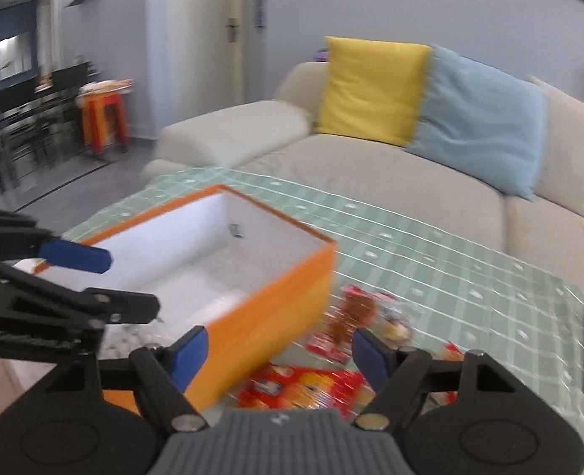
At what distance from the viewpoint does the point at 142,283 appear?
0.41 metres

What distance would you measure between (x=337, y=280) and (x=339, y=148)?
0.60 metres

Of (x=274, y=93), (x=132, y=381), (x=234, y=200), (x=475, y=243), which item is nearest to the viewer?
(x=132, y=381)

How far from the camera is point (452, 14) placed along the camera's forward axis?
91.6cm

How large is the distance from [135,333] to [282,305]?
191 mm

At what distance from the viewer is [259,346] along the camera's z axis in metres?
0.30

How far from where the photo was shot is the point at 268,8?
134.4 centimetres

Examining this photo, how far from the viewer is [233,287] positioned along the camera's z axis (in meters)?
0.43

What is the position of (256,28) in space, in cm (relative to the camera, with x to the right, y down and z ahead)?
(-29.9, -191.8, 241.9)

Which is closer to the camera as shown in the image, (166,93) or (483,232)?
(483,232)

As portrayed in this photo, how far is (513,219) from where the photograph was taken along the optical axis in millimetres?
660

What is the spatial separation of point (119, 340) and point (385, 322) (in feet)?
1.07

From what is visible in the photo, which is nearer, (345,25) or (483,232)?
(483,232)

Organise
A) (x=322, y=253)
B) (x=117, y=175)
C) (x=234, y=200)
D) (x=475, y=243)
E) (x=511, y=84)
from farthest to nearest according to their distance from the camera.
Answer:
(x=117, y=175) → (x=511, y=84) → (x=475, y=243) → (x=234, y=200) → (x=322, y=253)

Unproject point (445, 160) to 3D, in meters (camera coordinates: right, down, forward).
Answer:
(0.472, -0.241, 0.872)

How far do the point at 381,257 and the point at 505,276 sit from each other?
249 mm

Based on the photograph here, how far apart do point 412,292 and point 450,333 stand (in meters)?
0.09

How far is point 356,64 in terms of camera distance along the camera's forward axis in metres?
1.00

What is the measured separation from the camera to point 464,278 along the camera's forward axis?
47.3cm

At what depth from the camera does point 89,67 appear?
218.0 centimetres

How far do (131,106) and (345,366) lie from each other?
2636 mm

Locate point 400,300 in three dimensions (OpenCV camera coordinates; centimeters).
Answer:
(15.5, 8.8, 42.8)
